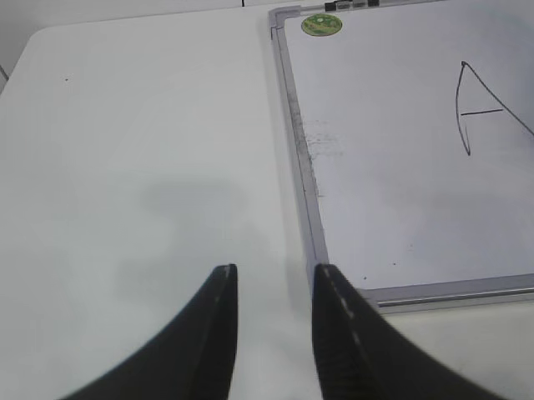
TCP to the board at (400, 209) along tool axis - 231 mm
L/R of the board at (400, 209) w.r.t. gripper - right
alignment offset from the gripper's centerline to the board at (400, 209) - right: 113 mm and down: 73 mm
